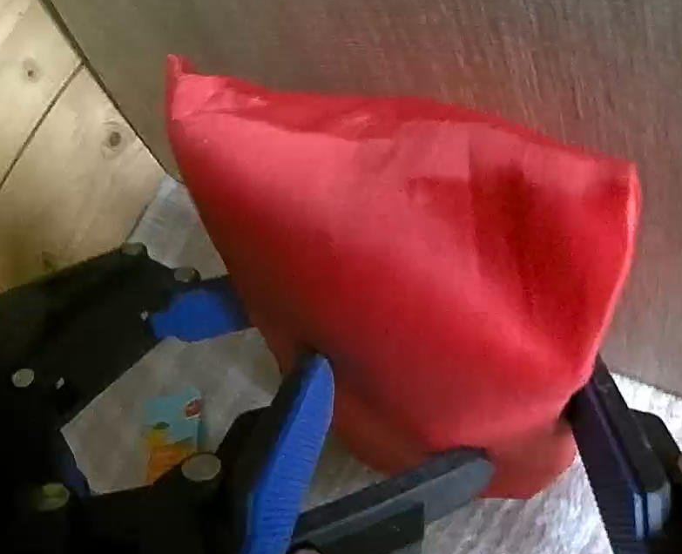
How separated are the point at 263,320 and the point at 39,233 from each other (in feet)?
0.718

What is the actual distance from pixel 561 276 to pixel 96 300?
122mm

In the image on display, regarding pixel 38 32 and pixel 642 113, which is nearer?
pixel 642 113

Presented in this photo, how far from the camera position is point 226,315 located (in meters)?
0.147

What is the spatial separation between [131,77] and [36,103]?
95 mm

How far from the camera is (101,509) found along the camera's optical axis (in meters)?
0.075

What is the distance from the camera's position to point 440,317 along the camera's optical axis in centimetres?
7.6

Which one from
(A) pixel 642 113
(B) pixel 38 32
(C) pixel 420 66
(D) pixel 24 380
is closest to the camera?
(A) pixel 642 113

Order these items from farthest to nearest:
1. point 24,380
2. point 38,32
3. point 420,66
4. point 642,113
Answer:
point 38,32
point 24,380
point 420,66
point 642,113

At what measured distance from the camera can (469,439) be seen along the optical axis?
0.098m

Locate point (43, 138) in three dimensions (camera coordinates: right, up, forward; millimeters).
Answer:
(-166, 68, 253)

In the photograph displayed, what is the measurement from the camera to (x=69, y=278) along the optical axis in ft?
0.472

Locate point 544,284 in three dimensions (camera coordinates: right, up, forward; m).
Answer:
(0.027, -0.001, 0.067)

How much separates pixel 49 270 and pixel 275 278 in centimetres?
23.7

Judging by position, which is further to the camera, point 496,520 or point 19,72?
point 19,72

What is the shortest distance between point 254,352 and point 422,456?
10.4 cm

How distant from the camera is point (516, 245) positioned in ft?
0.219

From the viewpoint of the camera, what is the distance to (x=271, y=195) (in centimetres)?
8.0

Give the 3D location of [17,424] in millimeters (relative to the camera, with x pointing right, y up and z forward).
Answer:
(-73, -34, 101)

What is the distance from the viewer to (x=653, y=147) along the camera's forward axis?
0.065 m

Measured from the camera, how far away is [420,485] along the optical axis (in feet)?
0.303

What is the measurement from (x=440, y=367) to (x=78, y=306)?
4.01 inches

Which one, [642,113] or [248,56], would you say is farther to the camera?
[248,56]
